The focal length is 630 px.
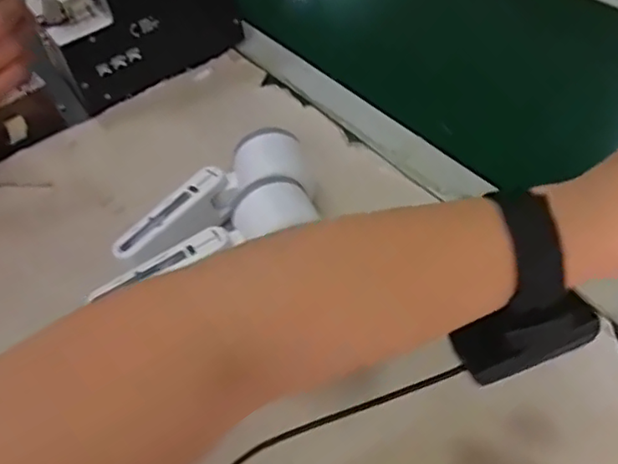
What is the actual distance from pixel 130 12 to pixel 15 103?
0.134m

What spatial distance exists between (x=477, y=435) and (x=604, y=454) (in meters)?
0.069

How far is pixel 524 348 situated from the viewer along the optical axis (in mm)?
309

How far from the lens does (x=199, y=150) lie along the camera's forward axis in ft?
1.811

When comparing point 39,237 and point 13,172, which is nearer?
point 39,237

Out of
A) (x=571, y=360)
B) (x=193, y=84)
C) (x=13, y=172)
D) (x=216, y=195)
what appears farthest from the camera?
(x=193, y=84)

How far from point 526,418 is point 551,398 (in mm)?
21

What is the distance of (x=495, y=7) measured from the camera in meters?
1.337

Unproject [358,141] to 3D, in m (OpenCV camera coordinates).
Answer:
(0.043, -0.079, 0.547)

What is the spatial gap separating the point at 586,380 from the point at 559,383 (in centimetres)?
1.6

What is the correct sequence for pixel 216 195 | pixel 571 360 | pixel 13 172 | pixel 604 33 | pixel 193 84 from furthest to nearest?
pixel 604 33 > pixel 193 84 > pixel 13 172 > pixel 216 195 > pixel 571 360

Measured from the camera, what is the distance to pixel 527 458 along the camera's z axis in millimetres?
356

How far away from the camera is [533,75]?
4.284 feet

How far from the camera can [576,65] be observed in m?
1.254

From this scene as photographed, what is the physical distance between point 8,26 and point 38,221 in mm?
150

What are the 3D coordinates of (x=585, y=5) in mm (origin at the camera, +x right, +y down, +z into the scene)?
(536, -439, 1221)

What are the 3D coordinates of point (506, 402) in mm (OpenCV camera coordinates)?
(120, 104, 380)

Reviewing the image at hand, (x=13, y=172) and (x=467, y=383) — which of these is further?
(x=13, y=172)

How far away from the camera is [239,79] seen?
62.9 cm

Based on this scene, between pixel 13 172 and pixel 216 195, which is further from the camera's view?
pixel 13 172

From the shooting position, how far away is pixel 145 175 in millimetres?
537

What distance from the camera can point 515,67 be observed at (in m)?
1.325

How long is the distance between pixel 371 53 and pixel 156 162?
0.936 meters
